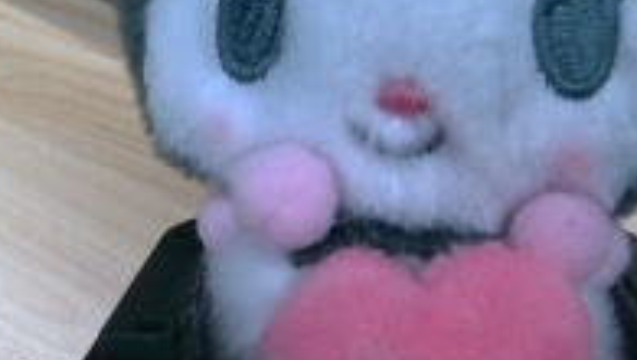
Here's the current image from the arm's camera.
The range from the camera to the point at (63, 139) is 230 millimetres.
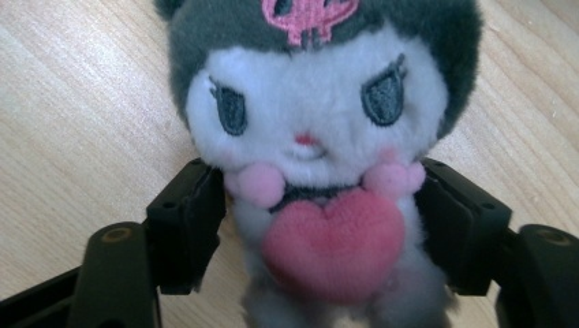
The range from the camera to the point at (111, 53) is 97 millimetres.
